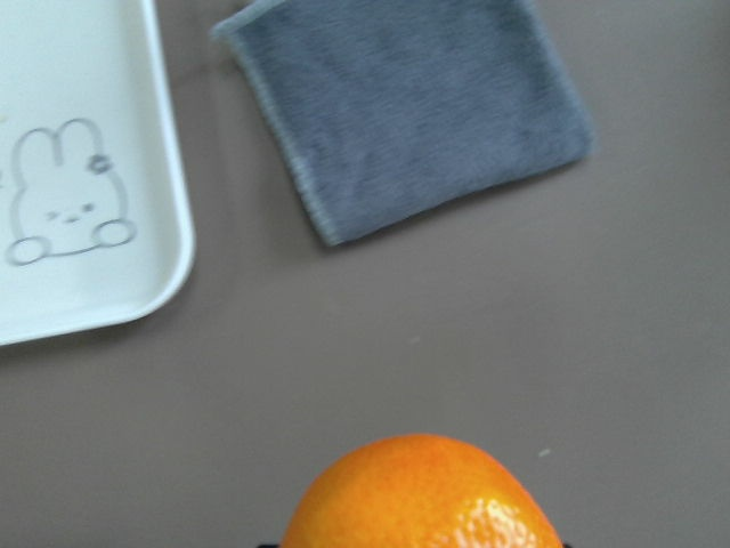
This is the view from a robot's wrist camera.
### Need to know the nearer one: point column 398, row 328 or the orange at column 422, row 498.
the orange at column 422, row 498

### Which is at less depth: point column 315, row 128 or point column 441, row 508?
point column 441, row 508

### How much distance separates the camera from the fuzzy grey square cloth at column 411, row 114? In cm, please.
around 21.9 cm

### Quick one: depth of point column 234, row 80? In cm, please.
around 23.7 cm

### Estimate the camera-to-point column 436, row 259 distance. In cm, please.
around 22.2 cm

